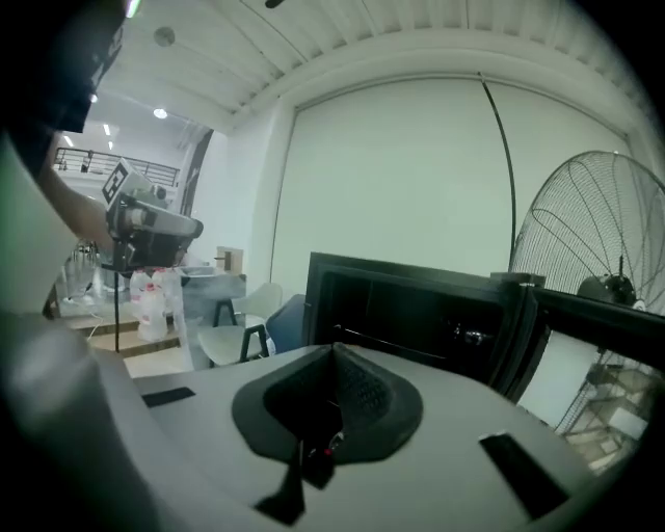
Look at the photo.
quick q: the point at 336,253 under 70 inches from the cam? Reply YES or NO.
YES

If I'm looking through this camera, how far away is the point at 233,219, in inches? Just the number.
52.9

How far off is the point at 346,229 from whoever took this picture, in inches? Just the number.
40.0

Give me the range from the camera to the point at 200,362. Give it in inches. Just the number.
34.0

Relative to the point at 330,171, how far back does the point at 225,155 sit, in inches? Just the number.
20.0

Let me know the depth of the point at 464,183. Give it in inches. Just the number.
25.9

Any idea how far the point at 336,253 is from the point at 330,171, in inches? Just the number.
24.0

